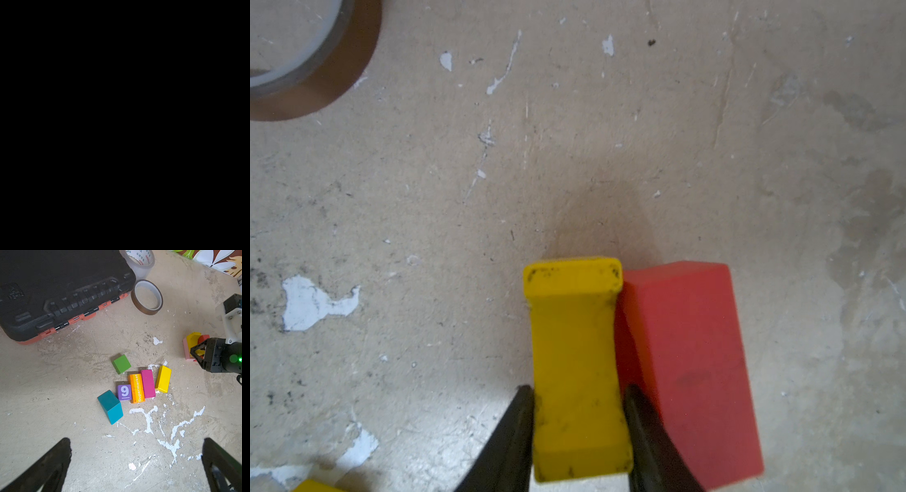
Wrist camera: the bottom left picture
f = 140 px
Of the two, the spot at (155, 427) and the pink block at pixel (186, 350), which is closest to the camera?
spot at (155, 427)
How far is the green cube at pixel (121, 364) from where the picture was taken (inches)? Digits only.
11.5
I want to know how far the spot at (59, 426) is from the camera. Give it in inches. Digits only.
9.8
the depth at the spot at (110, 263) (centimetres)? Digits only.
28.5
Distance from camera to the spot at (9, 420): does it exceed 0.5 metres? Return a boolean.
False
